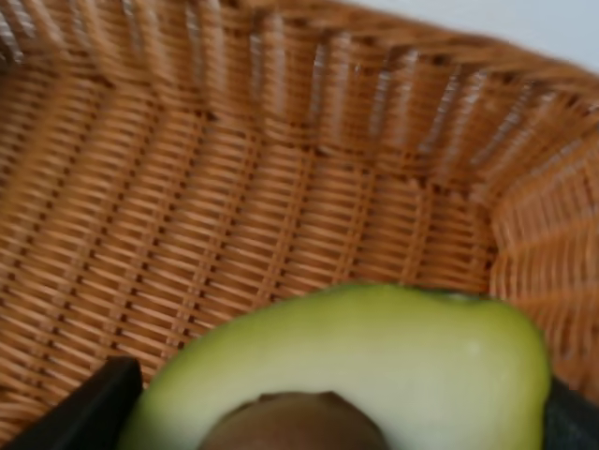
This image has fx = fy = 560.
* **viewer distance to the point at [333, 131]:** 226mm
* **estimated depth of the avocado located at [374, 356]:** 89mm
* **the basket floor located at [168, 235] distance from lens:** 235mm
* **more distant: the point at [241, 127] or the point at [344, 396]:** the point at [241, 127]
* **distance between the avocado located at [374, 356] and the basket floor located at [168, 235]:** 161mm
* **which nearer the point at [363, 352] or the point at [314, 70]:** the point at [363, 352]
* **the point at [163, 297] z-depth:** 228mm
